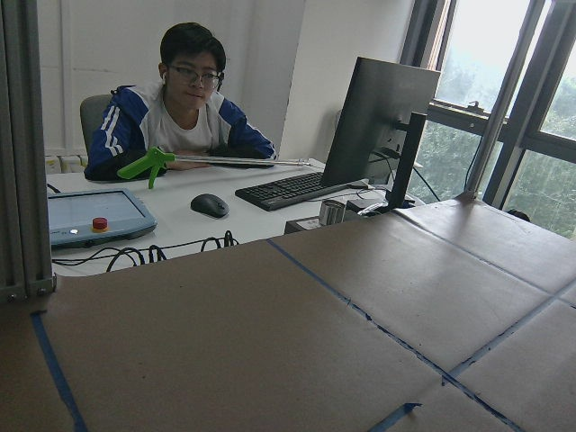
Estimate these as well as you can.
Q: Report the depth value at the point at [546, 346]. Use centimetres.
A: 64.2
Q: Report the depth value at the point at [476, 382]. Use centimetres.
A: 54.1
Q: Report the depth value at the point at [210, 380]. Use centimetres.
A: 46.8
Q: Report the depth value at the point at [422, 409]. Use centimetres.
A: 48.2
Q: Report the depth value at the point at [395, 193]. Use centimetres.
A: 120.7
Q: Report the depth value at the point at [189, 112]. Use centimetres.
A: 135.1
